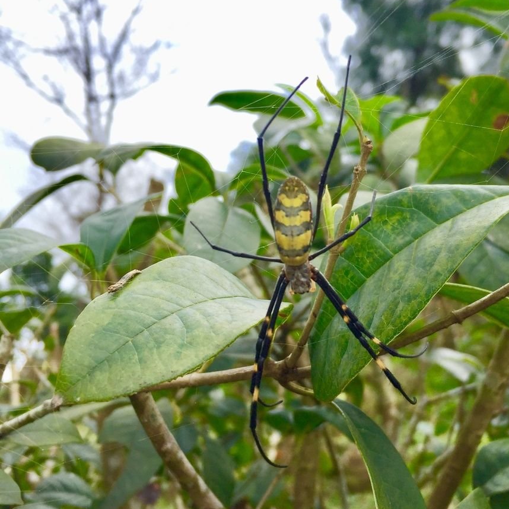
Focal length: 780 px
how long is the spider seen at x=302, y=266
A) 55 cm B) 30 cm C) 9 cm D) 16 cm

C

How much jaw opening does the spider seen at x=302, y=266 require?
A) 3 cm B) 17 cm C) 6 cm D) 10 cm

C

